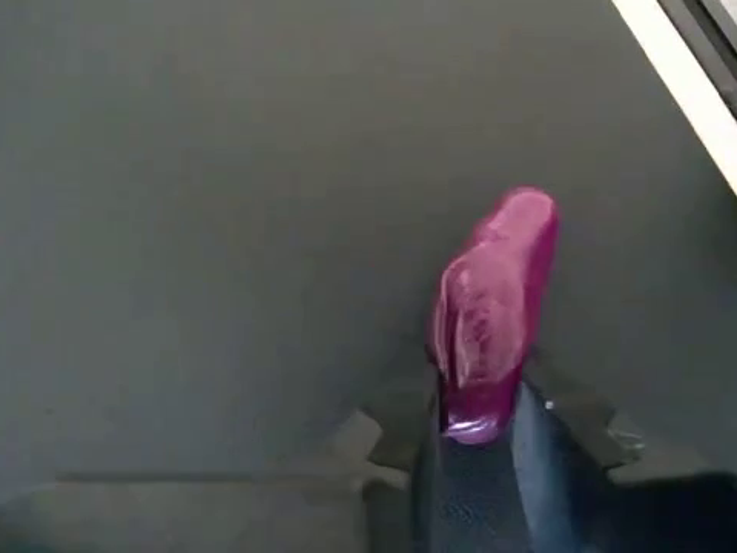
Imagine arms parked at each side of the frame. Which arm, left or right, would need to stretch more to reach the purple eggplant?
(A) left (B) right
A
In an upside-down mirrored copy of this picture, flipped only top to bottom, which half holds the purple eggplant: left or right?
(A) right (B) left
A
